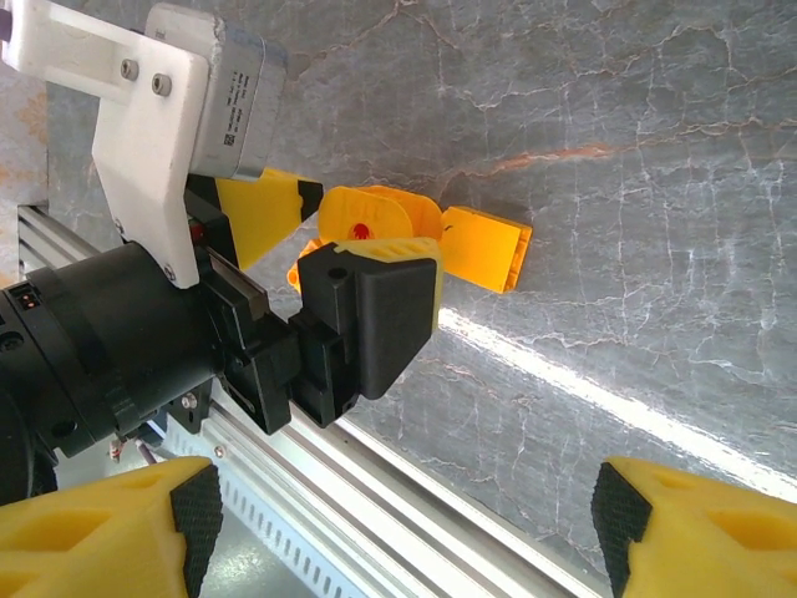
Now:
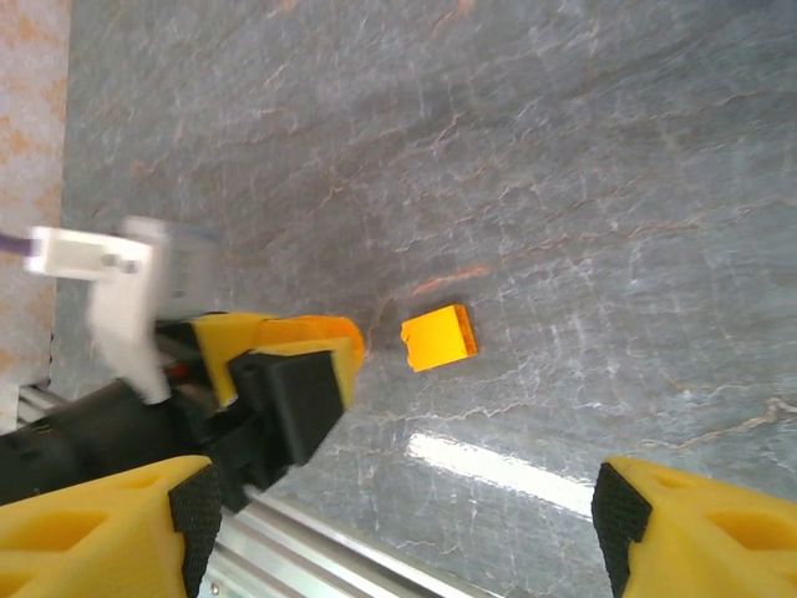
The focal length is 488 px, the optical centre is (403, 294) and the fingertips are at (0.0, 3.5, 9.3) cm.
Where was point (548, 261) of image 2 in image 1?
[712, 154]
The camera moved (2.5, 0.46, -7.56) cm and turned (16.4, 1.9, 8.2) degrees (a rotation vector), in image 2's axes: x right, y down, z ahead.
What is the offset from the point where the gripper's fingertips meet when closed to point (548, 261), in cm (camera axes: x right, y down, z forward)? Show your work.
In image 1: (712, 154)
Lens distortion: small
Corrected for the turn = (712, 154) rotated by (-16.4, -1.9, -8.2) degrees = (663, 260)
Disparity in x = 663 - 548 = 115 px
Pixels from centre = 663 - 403 = 260 px
Depth = (focal length · move right - pixels from centre · move ahead) / disparity = (488 · 2.5 - 260 · (-7.56)) / 115 = (1220 - (-1965.6)) / 115 = 3185.6 / 115 = 27.7 cm
Right of the camera = (x - centre x) · depth / focal length = (548 - 403) · 27.7 / 488 = 8.2 cm
Down from the camera = (y - centre y) · depth / focal length = (261 - 294) · 27.7 / 488 = -1.9 cm
From the fingertips = (right, down, depth) - fingertips = (8.2, -1.9, 27.7) - (0.0, 3.5, 9.3) = (8.2, -5.4, 18.4) cm
Would closing now pinch that exact spot? no
